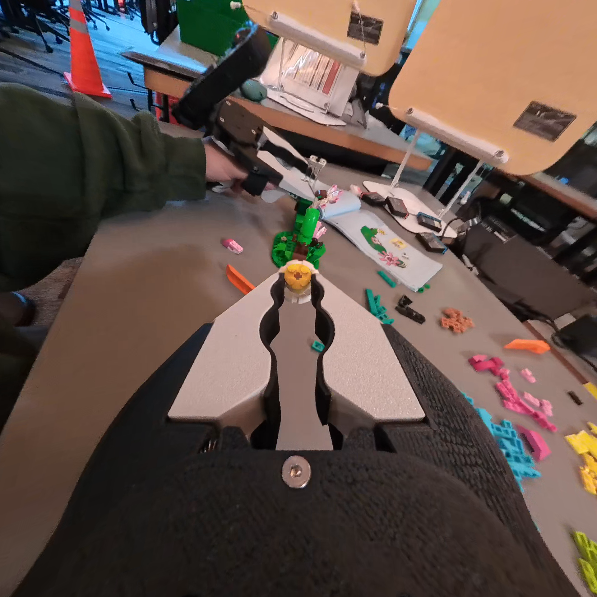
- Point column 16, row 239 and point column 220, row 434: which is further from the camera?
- Point column 16, row 239
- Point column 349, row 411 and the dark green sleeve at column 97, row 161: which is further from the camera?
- The dark green sleeve at column 97, row 161
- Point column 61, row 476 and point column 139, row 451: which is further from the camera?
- Point column 61, row 476
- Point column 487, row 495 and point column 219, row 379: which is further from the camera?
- Point column 219, row 379
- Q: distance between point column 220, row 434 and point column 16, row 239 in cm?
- About 31.7 centimetres
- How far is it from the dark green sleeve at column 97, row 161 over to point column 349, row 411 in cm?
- About 31.6 centimetres
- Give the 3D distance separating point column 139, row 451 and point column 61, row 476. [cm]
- About 13.5 centimetres
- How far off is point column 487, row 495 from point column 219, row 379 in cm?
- About 6.8 centimetres
